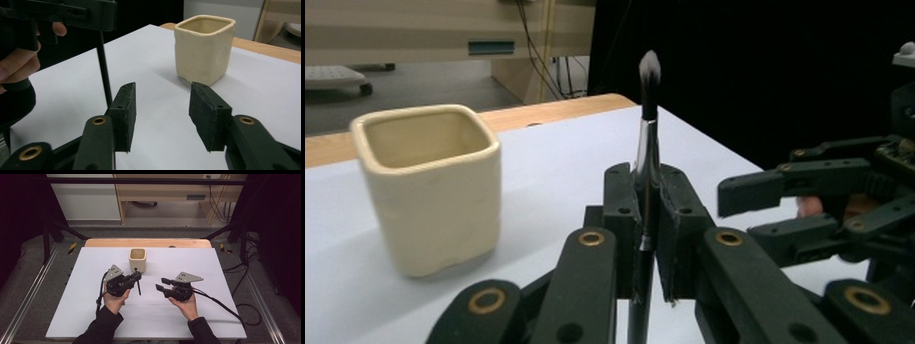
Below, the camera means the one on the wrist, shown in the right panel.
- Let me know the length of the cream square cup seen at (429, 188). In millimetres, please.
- 124 mm
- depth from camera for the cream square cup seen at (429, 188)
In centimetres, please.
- 19.2 cm
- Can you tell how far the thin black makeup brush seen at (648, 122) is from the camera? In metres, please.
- 0.092 m
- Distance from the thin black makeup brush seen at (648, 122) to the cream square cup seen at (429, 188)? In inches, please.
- 6.3 in
